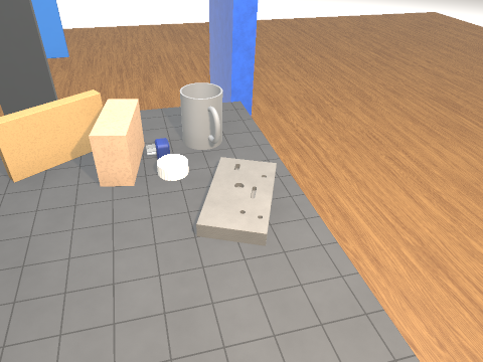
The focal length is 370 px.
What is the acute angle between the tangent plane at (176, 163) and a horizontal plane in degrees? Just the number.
1
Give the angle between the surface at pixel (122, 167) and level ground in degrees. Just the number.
90
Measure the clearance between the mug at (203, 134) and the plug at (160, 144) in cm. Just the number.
4.0
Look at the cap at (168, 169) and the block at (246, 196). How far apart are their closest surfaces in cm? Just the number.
5.2
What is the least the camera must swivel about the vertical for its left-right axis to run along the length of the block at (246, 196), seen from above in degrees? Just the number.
82
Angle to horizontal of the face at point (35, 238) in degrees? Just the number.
0
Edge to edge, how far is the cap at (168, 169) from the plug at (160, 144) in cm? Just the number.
1.1
